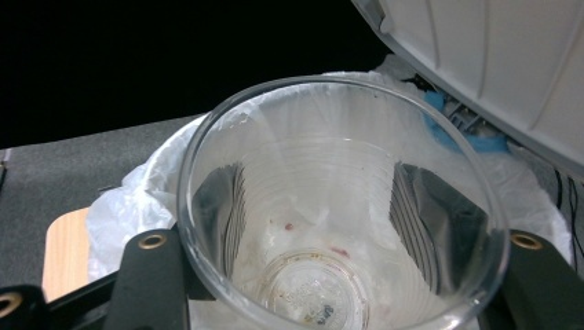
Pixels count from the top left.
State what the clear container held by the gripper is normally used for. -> It is normally used for holding drinks.
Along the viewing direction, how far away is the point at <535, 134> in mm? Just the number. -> 156
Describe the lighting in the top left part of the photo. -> Very dark, almost black.
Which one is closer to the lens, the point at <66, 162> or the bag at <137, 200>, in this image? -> bag at <137, 200>
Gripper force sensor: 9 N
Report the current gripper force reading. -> 9 N
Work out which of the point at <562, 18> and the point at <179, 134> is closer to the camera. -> point at <562, 18>
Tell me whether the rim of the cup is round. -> Yes, it's round.
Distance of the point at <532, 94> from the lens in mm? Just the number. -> 139
